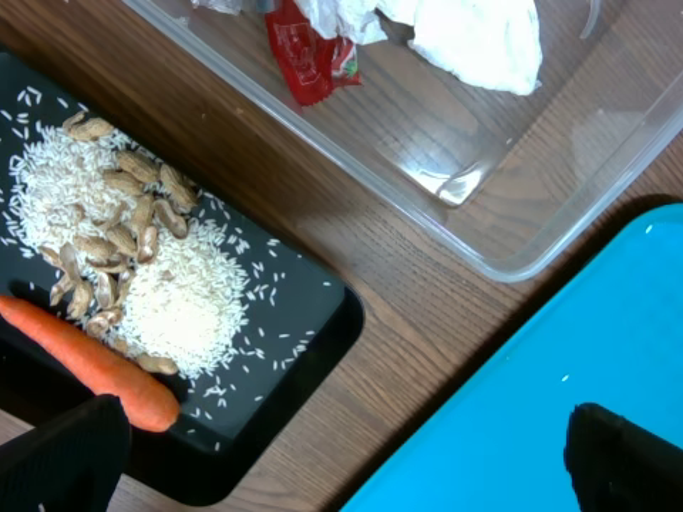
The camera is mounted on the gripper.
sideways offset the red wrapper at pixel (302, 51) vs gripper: 2.3 cm left
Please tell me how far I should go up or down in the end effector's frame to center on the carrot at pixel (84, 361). 11.6 cm down
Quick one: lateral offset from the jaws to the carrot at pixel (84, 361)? 16.7 cm left
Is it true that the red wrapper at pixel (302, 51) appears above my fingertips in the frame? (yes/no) yes
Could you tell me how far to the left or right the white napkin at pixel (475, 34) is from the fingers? 6.9 cm right
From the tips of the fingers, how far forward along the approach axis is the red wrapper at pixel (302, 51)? 18.2 cm
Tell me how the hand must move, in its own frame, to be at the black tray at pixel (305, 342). 2.9 cm left; 11.8 cm down; 18.5 cm forward
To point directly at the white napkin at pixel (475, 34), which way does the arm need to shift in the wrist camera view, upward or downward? up
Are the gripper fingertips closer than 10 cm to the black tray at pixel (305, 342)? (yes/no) no
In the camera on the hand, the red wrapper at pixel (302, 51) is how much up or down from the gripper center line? 6.3 cm up
